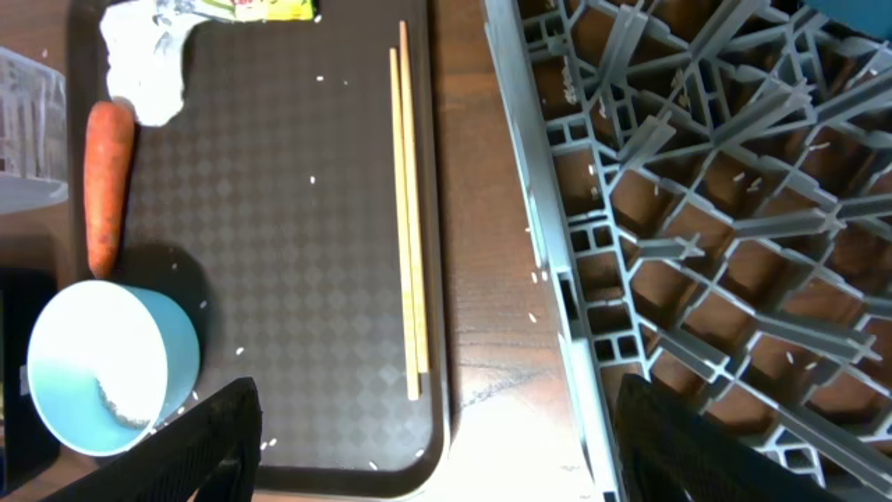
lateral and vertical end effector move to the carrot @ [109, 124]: 25.2 centimeters to the left and 1.6 centimeters up
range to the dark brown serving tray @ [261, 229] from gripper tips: 27.8 centimeters
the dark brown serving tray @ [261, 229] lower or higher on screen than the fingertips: higher
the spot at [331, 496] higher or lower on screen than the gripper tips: lower
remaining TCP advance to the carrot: 27.2 centimeters
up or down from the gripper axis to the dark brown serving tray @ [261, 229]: down
